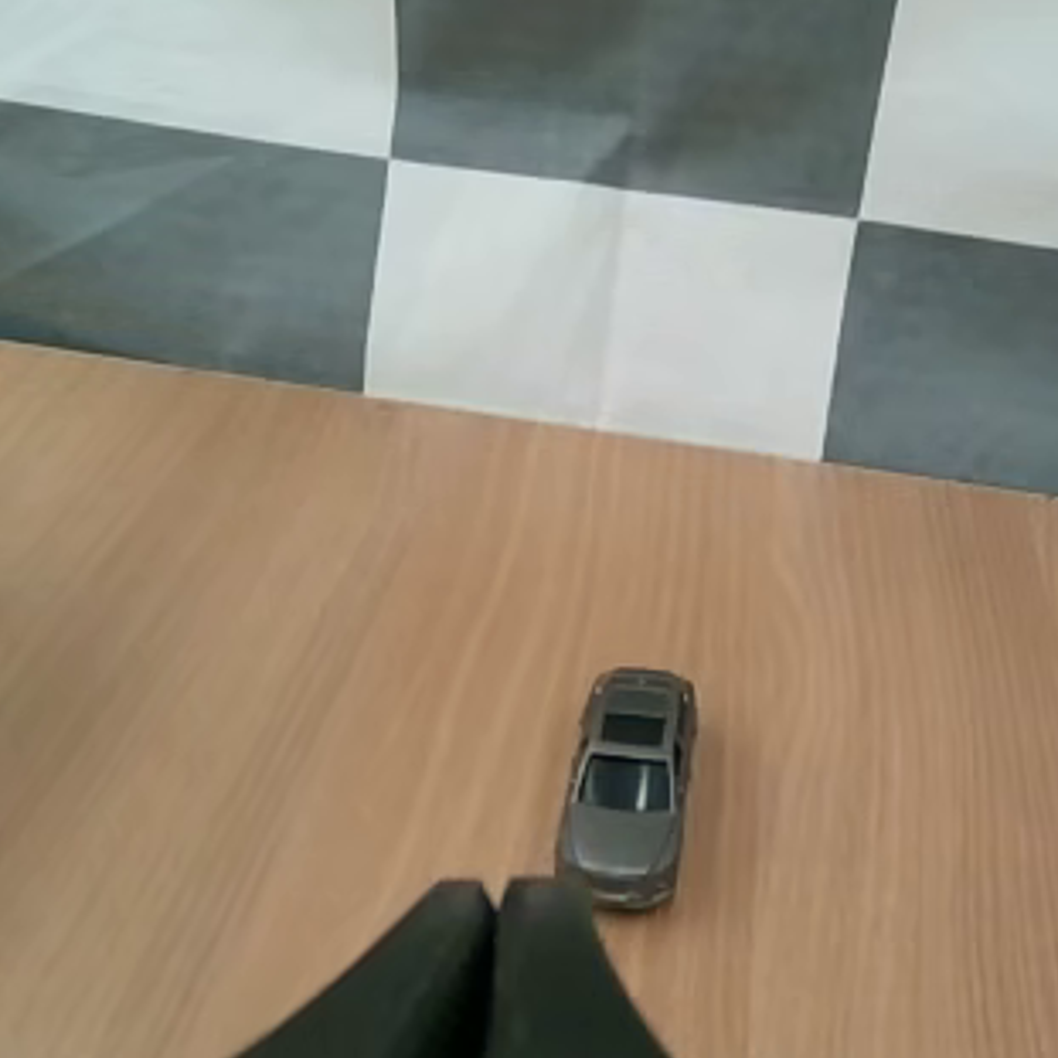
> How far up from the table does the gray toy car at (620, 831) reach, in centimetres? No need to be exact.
2cm
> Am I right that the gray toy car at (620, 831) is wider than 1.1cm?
yes
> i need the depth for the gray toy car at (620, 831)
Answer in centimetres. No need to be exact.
28cm
